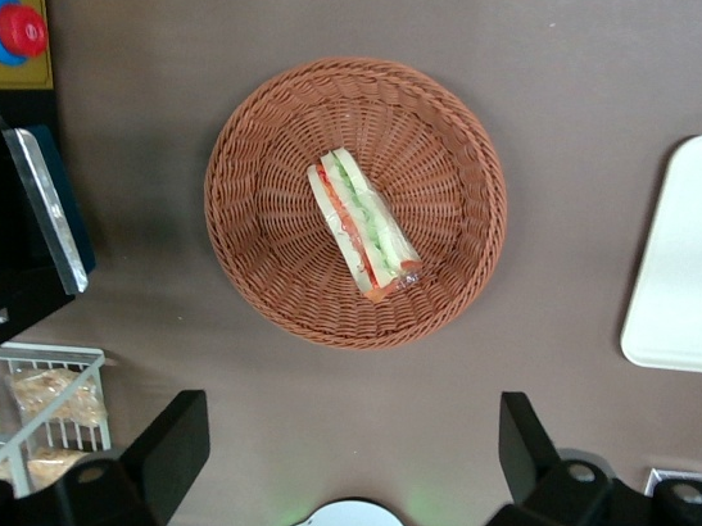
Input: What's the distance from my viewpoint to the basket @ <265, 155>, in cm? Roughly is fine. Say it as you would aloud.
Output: fifty-one centimetres
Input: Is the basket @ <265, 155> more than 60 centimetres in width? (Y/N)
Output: N
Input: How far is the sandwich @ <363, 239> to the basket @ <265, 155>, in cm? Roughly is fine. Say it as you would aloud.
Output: fifteen centimetres
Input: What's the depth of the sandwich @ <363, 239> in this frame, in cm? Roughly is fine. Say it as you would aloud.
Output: forty-four centimetres
